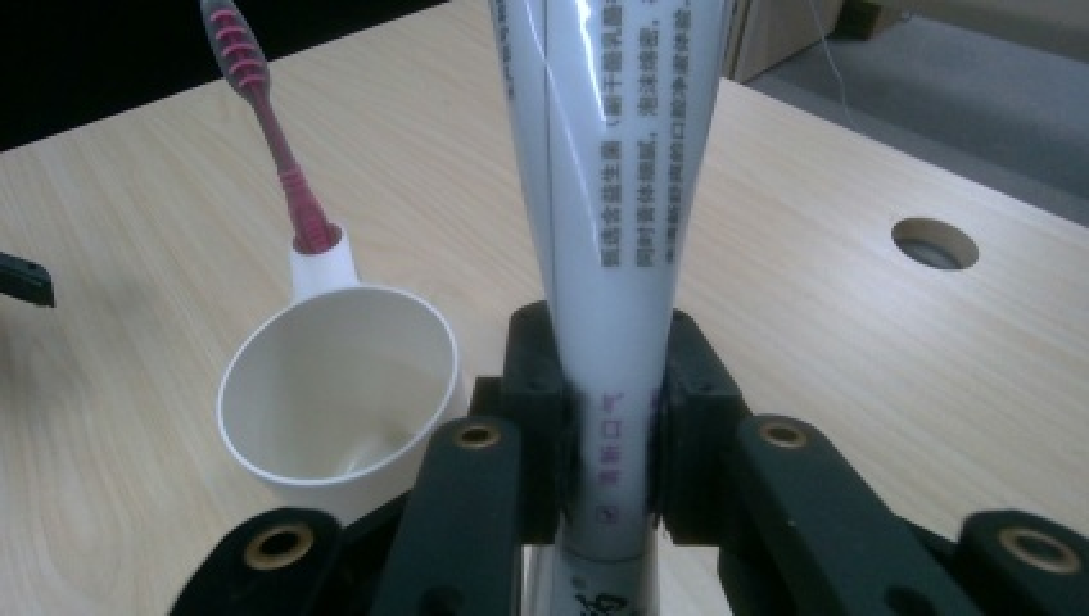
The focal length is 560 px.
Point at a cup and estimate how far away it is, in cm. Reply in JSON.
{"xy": [342, 391], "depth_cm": 23.0}
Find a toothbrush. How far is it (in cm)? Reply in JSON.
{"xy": [232, 39], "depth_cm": 15.9}
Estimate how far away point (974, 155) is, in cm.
155.4
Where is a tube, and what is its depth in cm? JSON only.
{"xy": [609, 60], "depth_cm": 6.3}
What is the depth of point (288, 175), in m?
0.198
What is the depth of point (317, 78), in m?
0.510
